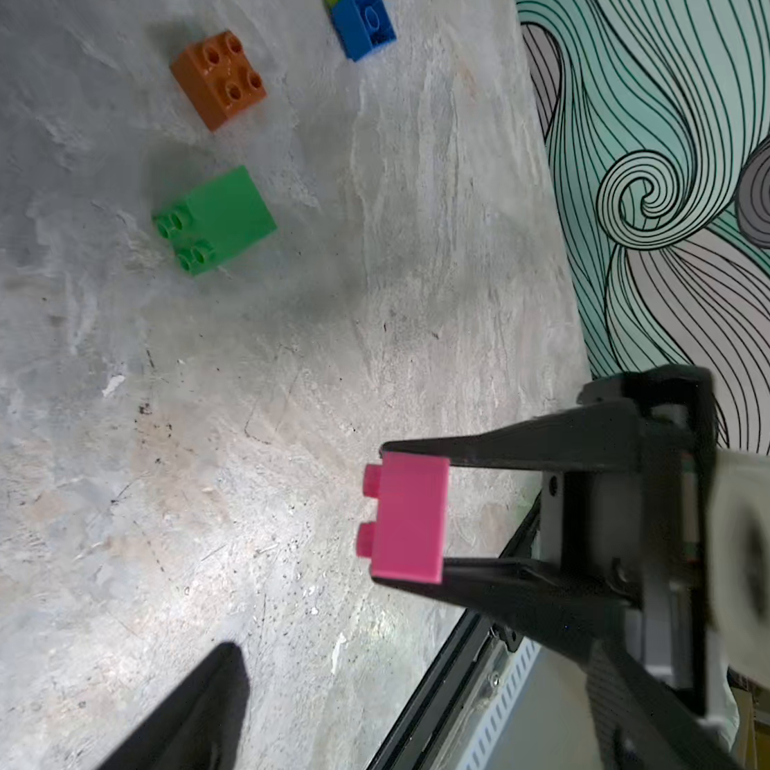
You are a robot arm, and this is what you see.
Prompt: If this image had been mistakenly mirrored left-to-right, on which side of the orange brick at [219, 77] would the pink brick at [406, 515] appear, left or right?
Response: left

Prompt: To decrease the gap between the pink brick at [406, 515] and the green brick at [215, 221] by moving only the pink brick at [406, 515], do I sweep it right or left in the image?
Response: left

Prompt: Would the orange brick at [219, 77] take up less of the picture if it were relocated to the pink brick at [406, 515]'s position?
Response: no

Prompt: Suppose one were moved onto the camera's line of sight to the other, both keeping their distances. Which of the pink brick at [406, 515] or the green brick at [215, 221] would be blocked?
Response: the green brick

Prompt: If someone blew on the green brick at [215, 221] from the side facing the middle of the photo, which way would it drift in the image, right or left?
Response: left

